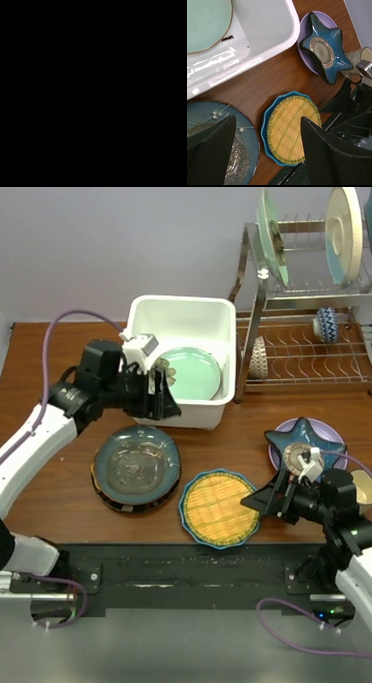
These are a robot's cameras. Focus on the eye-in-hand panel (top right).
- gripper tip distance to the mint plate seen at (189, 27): 25.8 centimeters.
